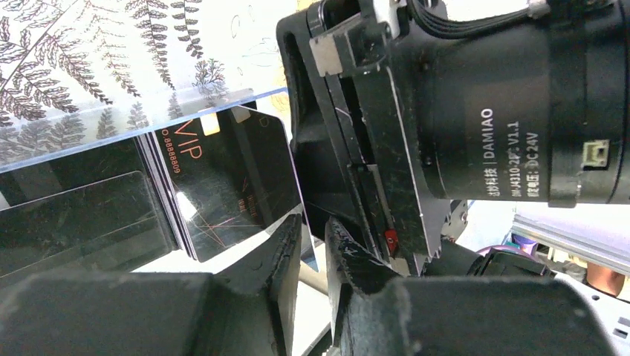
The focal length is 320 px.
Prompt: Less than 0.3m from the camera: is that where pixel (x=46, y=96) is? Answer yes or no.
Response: yes

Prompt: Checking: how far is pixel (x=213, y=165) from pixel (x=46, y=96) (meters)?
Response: 0.075m

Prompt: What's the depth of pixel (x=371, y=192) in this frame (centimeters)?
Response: 11.0cm

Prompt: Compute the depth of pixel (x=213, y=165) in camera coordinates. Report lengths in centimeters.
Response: 16.6cm

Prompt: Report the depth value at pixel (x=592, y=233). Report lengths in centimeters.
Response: 65.6cm

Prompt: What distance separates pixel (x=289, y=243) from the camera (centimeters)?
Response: 10.7cm

